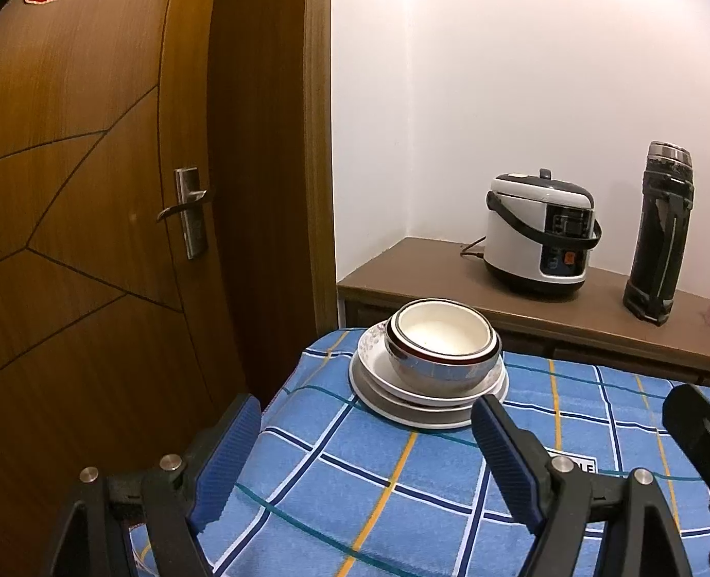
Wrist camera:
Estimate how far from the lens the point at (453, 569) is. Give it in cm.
15.3 centimetres

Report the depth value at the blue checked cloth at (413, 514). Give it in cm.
20.8 centimetres

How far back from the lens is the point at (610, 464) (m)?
0.211 metres

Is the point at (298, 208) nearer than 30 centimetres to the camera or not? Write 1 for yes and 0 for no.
0

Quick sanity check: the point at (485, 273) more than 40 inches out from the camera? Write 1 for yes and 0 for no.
0

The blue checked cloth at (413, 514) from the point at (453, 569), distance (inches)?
2.5 inches

